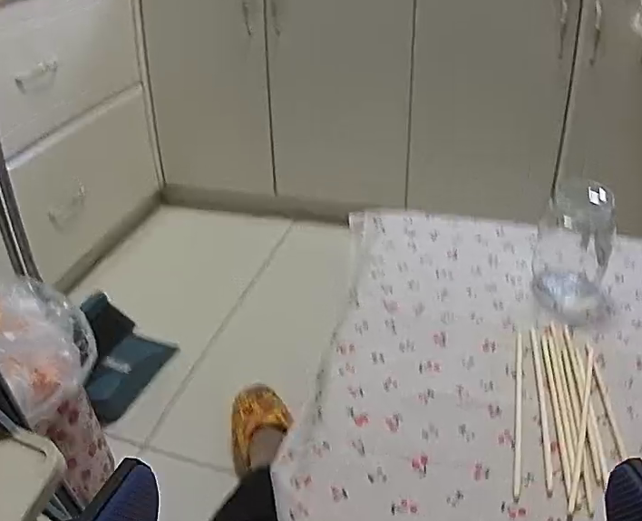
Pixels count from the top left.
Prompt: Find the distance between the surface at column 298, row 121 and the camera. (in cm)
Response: 146 cm.

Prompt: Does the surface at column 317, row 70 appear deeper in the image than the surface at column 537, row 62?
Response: Yes.

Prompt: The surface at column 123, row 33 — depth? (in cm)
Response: 137 cm.

